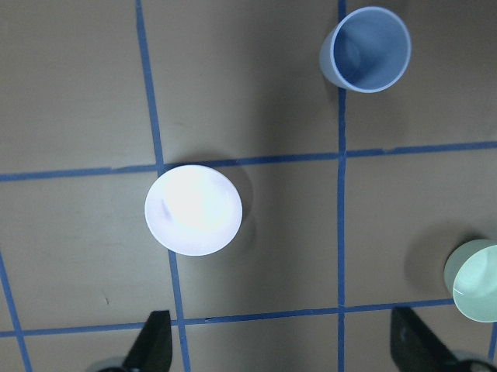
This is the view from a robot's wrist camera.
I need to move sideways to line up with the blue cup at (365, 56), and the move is 4.8 inches to the right.
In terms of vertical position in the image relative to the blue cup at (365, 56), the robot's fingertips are further down.
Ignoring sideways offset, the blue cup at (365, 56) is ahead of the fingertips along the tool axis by 11.4 inches.
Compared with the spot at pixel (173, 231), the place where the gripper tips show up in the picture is lower.
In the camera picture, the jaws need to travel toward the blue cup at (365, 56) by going up.
